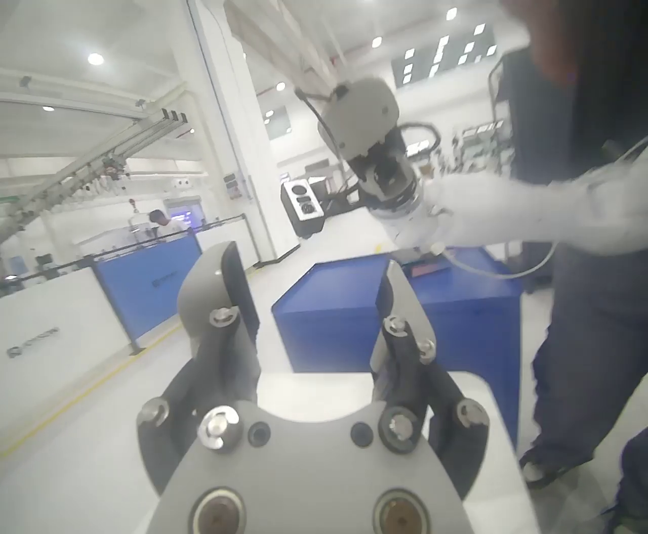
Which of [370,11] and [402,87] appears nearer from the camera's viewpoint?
[370,11]

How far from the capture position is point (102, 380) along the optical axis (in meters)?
2.367

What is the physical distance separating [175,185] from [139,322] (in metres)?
4.010

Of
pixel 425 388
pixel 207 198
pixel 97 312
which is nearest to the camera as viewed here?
pixel 425 388

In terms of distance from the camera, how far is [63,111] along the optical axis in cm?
363.9

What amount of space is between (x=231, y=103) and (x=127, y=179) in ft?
9.145

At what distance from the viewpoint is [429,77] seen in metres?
5.428

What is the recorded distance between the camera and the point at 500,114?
66.52 inches

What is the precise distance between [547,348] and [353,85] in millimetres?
732

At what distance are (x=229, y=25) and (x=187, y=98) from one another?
1752 mm

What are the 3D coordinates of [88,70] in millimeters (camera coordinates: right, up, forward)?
(-3586, 3110, 3421)

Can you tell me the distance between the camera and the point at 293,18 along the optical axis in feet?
15.595

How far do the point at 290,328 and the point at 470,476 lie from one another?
684 mm

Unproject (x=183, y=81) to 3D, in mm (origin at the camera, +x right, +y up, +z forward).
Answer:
(-2309, 3254, 4035)

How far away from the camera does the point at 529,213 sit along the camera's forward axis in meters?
0.338

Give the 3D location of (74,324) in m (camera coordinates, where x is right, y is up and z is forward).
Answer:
(-2.373, -0.566, 2.250)

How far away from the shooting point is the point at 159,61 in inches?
159.19

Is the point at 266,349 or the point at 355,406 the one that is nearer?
the point at 355,406

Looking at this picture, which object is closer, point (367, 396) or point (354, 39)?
point (367, 396)

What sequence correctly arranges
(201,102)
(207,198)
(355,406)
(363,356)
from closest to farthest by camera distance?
(355,406)
(363,356)
(201,102)
(207,198)

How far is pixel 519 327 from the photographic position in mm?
503

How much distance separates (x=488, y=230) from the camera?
14.21 inches

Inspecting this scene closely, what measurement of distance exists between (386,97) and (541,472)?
3.757ft
